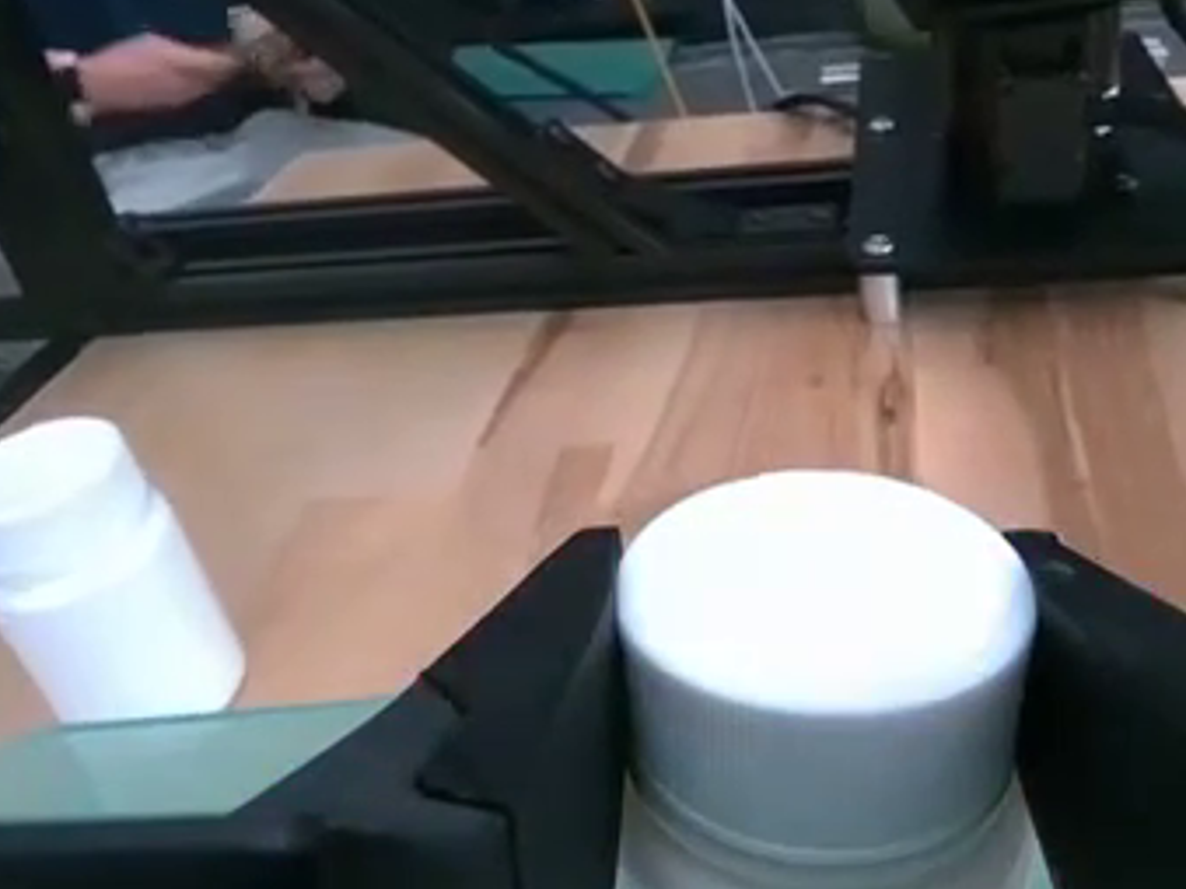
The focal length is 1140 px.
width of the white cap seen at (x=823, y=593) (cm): 3.0
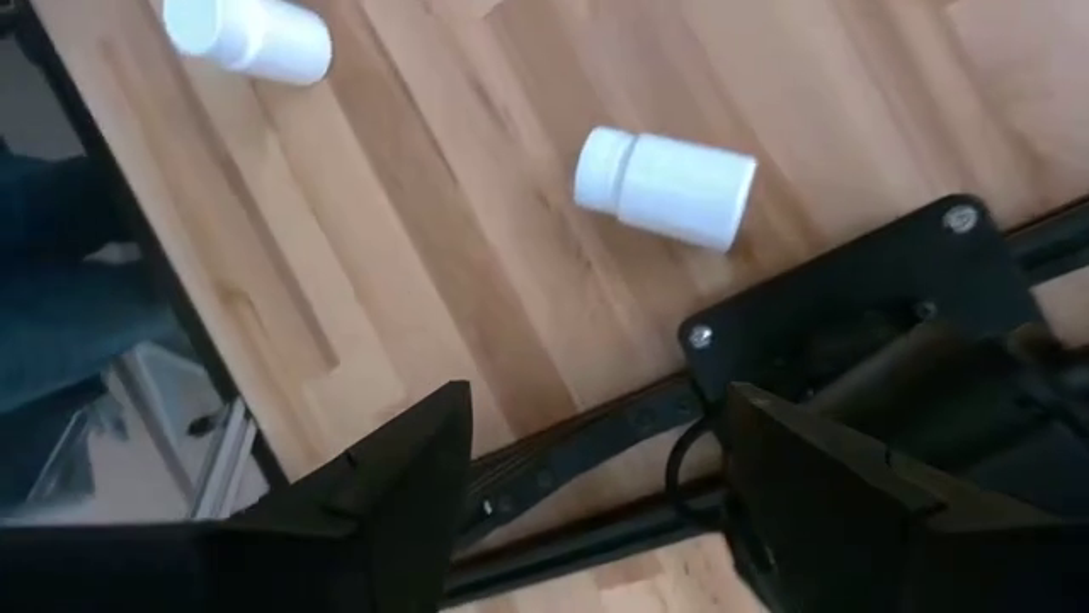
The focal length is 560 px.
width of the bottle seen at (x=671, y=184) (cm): 3.8
